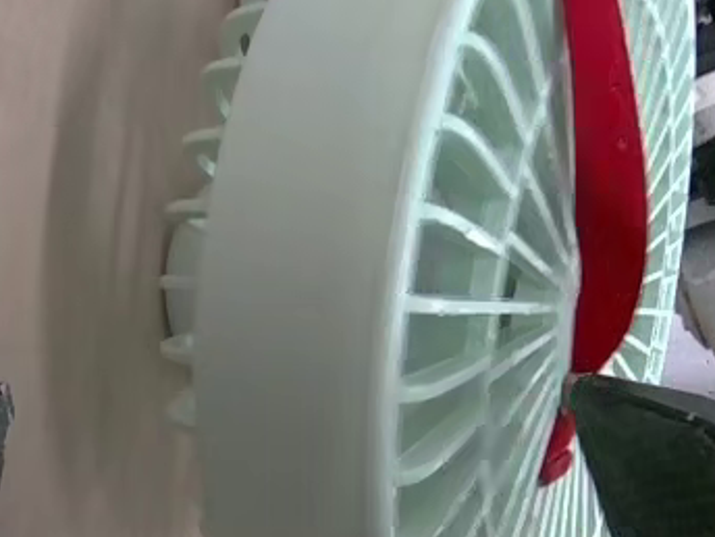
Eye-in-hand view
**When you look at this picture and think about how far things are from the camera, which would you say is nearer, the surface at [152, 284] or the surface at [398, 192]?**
surface at [398, 192]

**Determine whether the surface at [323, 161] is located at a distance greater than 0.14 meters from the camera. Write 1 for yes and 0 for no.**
0

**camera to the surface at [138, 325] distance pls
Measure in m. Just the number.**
0.131

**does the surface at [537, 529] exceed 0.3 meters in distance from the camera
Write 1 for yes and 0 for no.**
0

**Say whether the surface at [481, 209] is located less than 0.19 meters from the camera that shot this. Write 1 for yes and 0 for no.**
1

